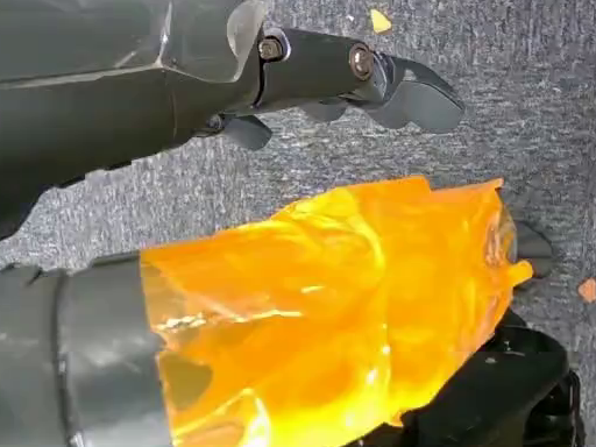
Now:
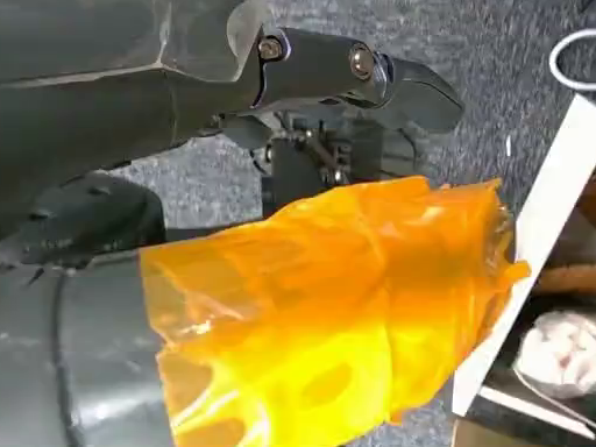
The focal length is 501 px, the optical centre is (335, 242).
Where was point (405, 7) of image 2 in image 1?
[525, 112]
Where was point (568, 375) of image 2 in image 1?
out of view
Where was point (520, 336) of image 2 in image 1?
out of view
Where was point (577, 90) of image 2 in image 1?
out of view
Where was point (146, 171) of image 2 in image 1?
hidden
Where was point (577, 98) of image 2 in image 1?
out of view
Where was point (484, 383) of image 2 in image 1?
out of view
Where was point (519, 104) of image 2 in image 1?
out of view
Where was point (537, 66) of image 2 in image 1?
out of view
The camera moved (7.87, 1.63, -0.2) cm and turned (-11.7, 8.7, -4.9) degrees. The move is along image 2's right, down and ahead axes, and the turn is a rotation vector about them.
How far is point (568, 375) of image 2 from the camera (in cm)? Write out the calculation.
Match in image 1: out of view, so can't triangulate
Estimated depth ≈ 61.2 cm
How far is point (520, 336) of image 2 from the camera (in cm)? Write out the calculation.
Match in image 1: out of view, so can't triangulate
Estimated depth ≈ 63.3 cm
